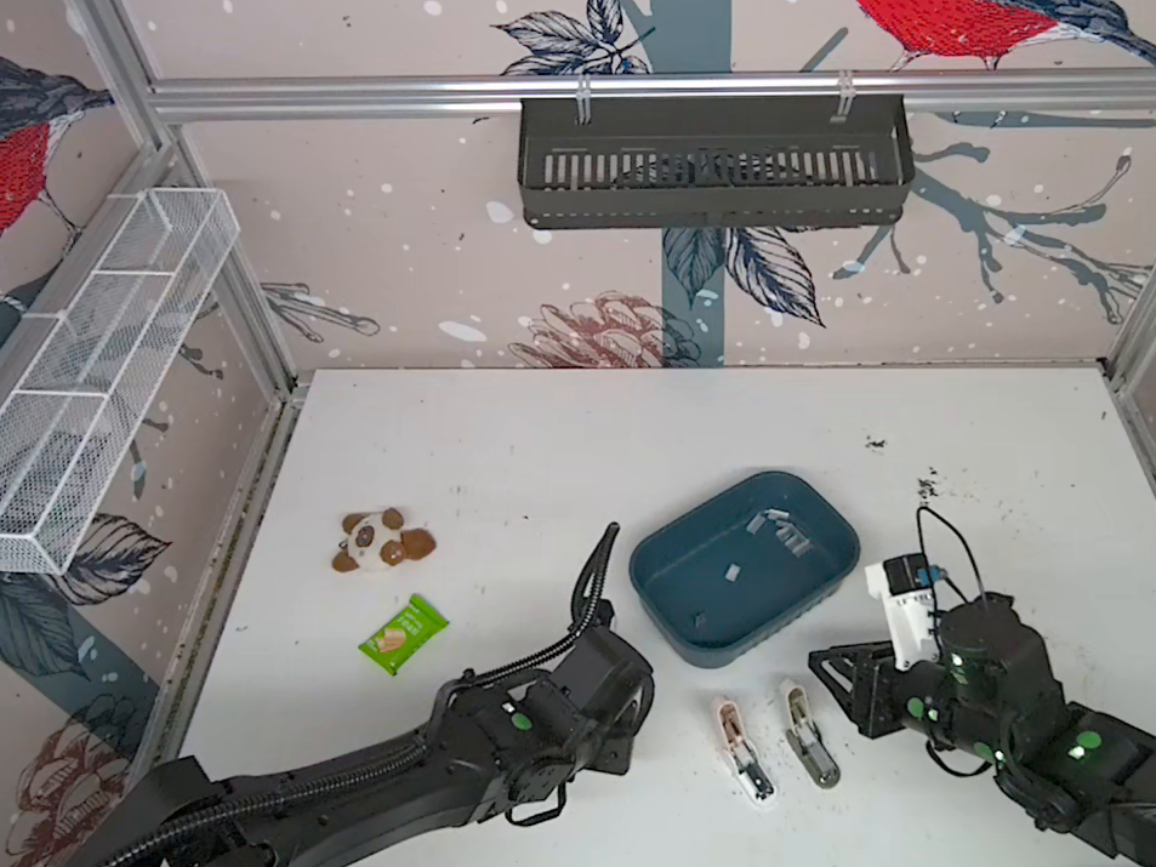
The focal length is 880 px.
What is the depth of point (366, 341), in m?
1.24
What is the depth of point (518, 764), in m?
0.59
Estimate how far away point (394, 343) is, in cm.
124.0
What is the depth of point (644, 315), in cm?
121.7
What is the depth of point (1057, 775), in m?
0.59
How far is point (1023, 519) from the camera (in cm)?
108.2
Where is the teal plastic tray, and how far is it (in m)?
(753, 557), 1.041 m
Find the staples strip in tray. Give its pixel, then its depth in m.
(780, 522), 1.063 m
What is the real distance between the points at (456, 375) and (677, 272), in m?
0.35
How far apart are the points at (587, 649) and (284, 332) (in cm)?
78.9
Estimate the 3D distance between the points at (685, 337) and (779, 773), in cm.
60.8
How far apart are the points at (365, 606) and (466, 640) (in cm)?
13.1
